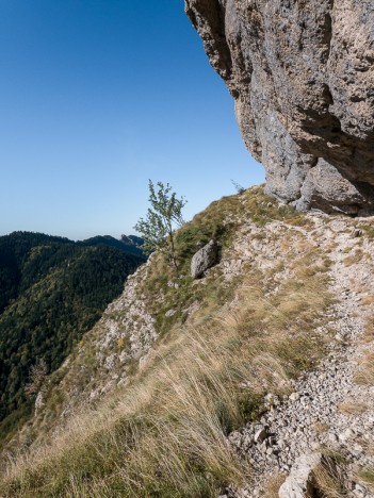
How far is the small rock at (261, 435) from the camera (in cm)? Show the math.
Endpoints: (260, 427), (260, 442)
True size ≈ 25.4 cm
Apparent size = 442 − 427 = 15 px
Focal length ≈ 260 px
Depth = focal length × true size / apparent size = 260 × 25.4 / 15 = 440.3 cm
